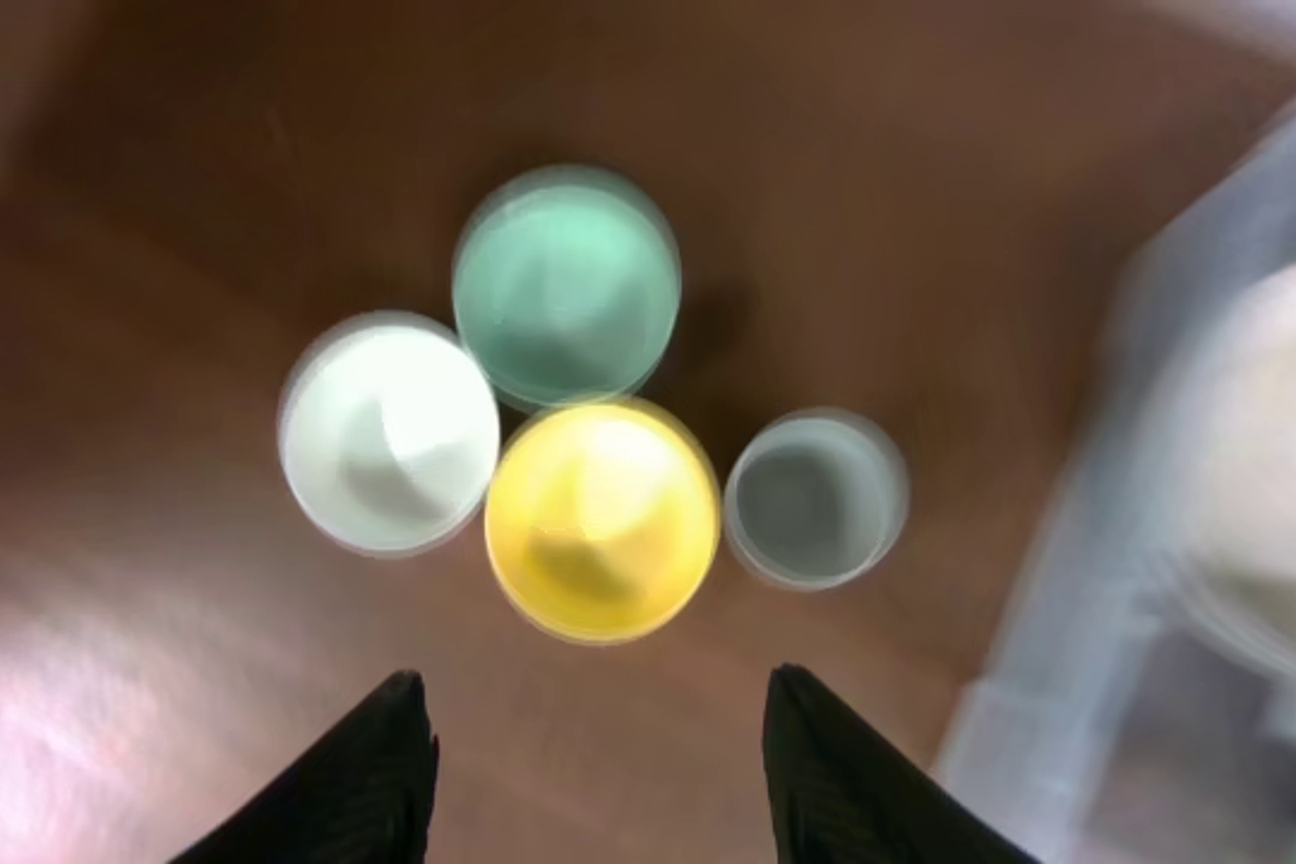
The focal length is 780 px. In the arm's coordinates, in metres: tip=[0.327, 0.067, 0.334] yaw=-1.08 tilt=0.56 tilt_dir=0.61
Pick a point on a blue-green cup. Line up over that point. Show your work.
Blue-green cup: pixel (565, 291)
Going straight down, the gripper lands at: (653, 557)
Gap right in the picture ≈ -0.051 m
Gap up in the picture ≈ 0.153 m
Picture right, in the arm's axes = (cos(yaw), sin(yaw)) = (cos(-1.08), sin(-1.08)) = (0.471, -0.882)
Picture up, in the arm's axes = (-sin(yaw), cos(yaw)) = (0.882, 0.471)
Move = gap right · picture right + gap up · picture up = -0.051 · (0.471, -0.882) + 0.153 · (0.882, 0.471) = (0.111, 0.117) m
Target = tip + move = (0.327, 0.067) + (0.111, 0.117) = (0.438, 0.184) m
Distance to move = √(0.111² + 0.117²) = 0.161 m
Lined up before the move (within 0.02 m)? 0.161 ≥ 0.02, so no
